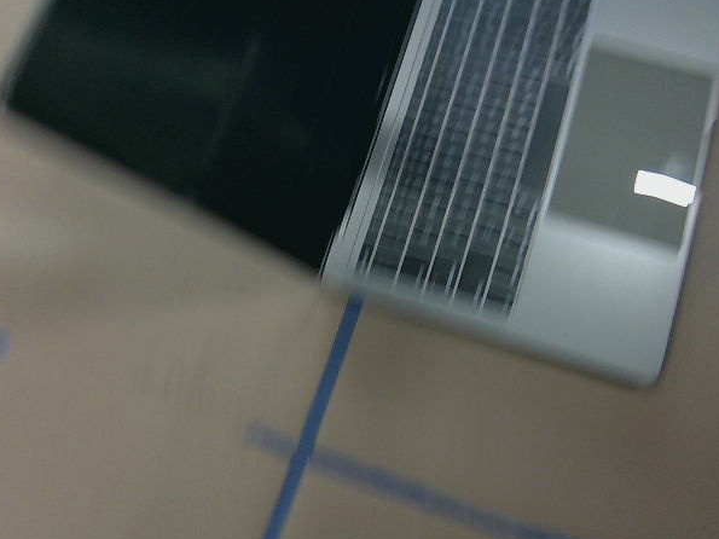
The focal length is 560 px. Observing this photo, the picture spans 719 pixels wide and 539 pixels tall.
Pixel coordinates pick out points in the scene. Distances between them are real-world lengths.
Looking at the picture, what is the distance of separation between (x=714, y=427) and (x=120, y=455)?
36.5 centimetres

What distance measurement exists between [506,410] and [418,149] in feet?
0.58

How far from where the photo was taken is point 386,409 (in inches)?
13.75

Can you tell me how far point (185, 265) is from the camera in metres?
0.38

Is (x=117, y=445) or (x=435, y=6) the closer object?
(x=117, y=445)

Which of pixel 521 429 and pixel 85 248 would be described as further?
pixel 85 248

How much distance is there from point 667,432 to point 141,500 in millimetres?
324

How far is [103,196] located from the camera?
39.5 centimetres

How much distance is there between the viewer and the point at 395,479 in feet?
1.11

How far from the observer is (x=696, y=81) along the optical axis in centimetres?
38.6

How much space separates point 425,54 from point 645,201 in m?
0.18

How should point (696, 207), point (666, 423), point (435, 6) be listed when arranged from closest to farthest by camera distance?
1. point (666, 423)
2. point (696, 207)
3. point (435, 6)

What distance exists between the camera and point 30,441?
359 mm

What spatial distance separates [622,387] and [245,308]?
24.2 cm

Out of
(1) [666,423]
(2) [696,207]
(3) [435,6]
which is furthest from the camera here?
(3) [435,6]

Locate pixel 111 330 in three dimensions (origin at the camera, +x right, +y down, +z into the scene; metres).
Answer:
(-0.164, 0.040, 0.372)

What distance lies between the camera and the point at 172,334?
0.37 m

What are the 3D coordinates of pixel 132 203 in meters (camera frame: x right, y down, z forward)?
(-0.158, -0.046, 0.392)

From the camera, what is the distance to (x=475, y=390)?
34.9cm

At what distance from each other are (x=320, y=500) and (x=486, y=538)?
10.0 cm

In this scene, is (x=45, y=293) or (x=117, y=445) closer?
(x=117, y=445)

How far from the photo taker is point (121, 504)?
347mm

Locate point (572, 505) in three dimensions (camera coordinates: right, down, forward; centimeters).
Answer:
(12.6, 14.0, 33.0)
